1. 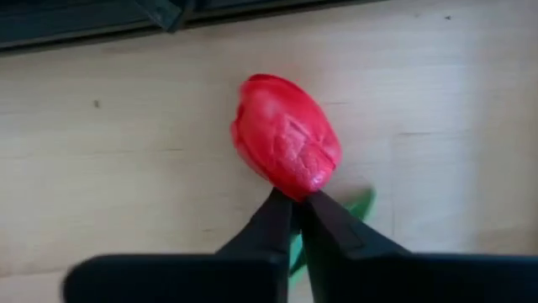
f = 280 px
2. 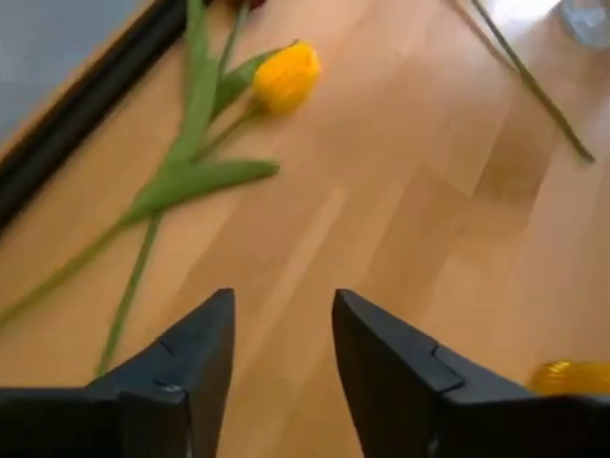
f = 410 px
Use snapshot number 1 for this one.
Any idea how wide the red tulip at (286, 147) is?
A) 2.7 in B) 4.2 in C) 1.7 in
C
